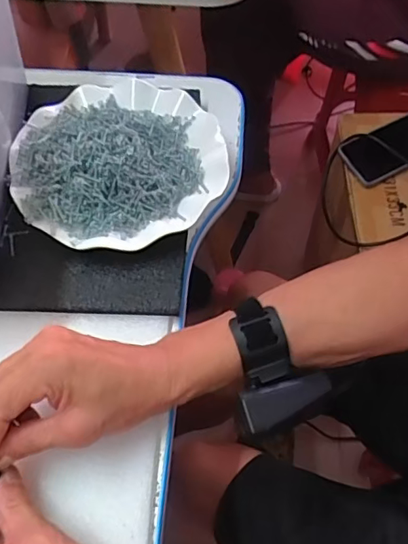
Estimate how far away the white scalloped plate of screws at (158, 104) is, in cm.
45.4
